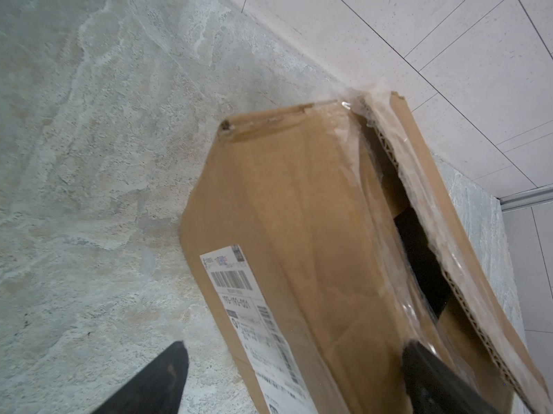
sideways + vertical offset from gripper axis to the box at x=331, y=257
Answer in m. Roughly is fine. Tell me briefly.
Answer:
The gripper should go 0.01 meters right and 0.04 meters up.
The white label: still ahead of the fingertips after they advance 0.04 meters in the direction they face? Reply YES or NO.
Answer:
NO
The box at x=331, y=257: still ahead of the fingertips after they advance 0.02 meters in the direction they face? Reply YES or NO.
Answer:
NO
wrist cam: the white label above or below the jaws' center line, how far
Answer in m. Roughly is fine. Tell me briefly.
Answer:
Offset is 0.05 meters down.
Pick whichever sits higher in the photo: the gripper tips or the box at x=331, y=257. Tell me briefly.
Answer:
The box at x=331, y=257 is higher in the photo.
